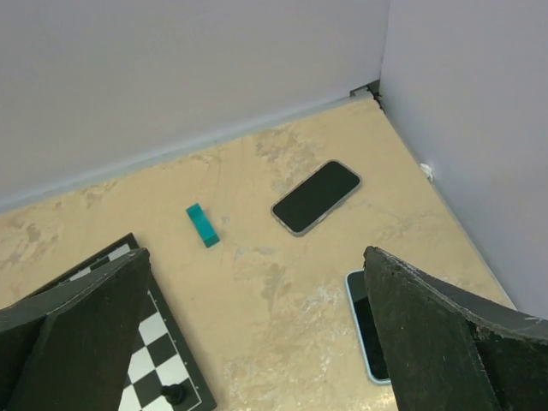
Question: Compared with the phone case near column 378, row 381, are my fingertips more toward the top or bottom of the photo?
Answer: Top.

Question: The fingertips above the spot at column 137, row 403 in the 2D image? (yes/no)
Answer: Yes.

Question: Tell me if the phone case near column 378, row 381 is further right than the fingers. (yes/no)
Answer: Yes.

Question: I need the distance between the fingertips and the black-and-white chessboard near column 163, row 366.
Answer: 41.5 centimeters.

